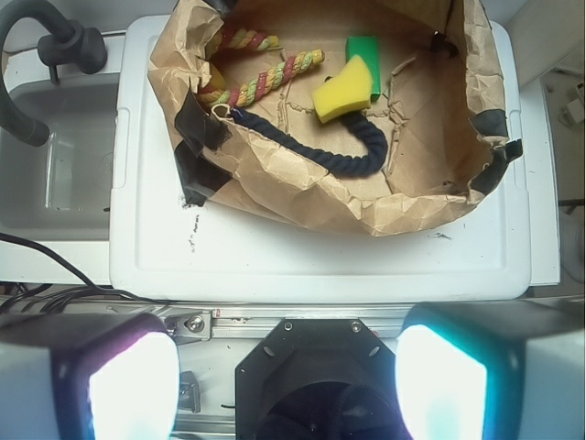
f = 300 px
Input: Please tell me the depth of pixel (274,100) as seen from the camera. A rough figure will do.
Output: Roughly 299 mm from the viewpoint.
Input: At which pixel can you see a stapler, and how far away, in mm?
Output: I don't see the stapler anywhere in the frame.
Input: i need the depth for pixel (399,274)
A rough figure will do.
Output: Roughly 286 mm.
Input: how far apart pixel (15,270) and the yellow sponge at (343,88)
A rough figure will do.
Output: It's about 393 mm.
